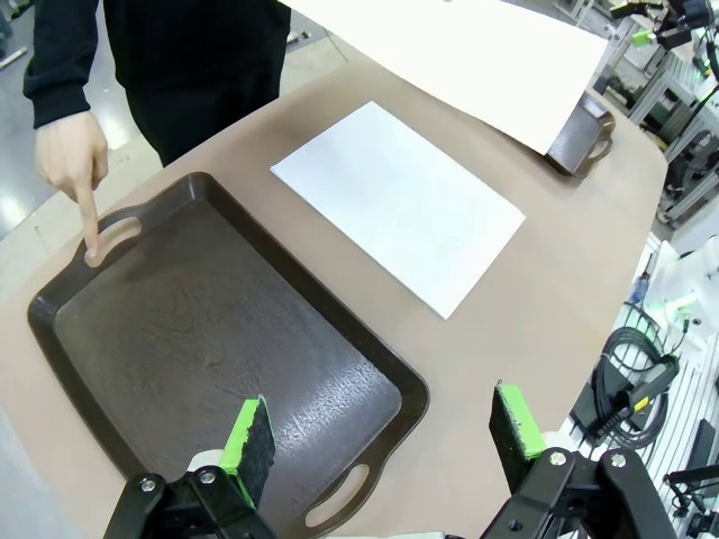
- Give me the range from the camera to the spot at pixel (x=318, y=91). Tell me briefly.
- The depth is 59.7 centimeters.
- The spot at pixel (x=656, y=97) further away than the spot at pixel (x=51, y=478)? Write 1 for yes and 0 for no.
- 1
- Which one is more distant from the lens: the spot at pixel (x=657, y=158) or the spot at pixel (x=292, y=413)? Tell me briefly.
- The spot at pixel (x=657, y=158) is further.
